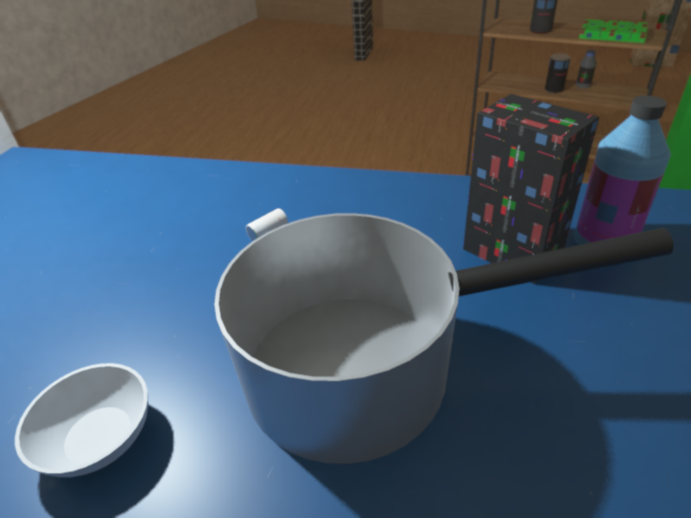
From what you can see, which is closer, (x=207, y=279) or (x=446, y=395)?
(x=446, y=395)

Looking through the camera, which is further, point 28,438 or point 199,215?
point 199,215

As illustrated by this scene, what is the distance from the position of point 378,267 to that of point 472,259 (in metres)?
0.145

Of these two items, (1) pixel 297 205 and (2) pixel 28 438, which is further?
(1) pixel 297 205

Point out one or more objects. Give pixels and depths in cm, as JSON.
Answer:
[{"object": "battery", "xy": [266, 224], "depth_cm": 65.5}, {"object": "pot", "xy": [364, 323], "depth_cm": 53.6}, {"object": "box", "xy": [525, 177], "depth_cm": 51.0}, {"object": "bowl", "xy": [83, 420], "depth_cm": 46.5}]

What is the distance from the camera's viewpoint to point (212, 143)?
2597 mm

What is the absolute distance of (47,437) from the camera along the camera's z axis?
0.443m

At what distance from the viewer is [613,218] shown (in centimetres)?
56.5

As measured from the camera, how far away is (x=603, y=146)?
54.7cm

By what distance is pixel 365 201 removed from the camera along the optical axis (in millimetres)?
722

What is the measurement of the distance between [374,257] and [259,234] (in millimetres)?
191

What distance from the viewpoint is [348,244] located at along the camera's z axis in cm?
51.9

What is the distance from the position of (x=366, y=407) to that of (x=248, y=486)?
0.127 m

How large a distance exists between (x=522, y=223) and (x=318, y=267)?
221 millimetres

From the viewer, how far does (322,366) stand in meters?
0.495

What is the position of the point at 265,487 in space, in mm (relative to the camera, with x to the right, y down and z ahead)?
(-64, 184, 410)

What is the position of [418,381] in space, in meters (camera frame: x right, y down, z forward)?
(0.055, 0.091, 0.381)

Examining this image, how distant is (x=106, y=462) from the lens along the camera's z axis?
16.01 inches
